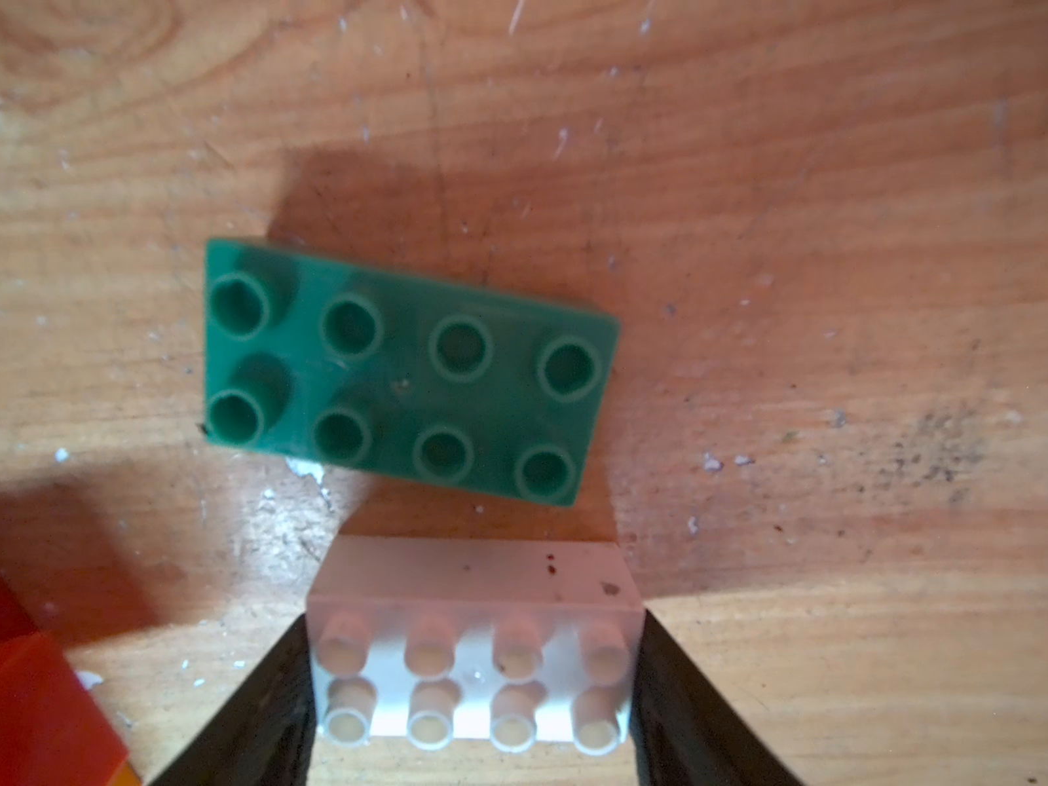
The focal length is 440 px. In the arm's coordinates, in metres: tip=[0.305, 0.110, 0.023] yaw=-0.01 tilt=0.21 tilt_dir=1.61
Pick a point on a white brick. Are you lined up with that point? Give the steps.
White brick: pixel (473, 578)
Spot straight below the gripper: (479, 635)
Offset right in the image ≈ -0.002 m
Offset up in the image ≈ 0.016 m
Image right, in the arm's axes = (cos(yaw), sin(yaw)) = (cos(-0.01), sin(-0.01)) = (1.000, -0.010)
Image up, in the arm's axes = (-sin(yaw), cos(yaw)) = (0.010, 1.000)
Move = offset right × image right + offset up × image up = -0.002 × (1.000, -0.010) + 0.016 × (0.010, 1.000) = (-0.002, 0.016) m
Target = tip + move = (0.305, 0.110) + (-0.002, 0.016) = (0.303, 0.126) m
Distance to move = √((-0.002)² + 0.016²) = 0.016 m
Lined up (within 0.02 m)? 0.016 < 0.02, so yes
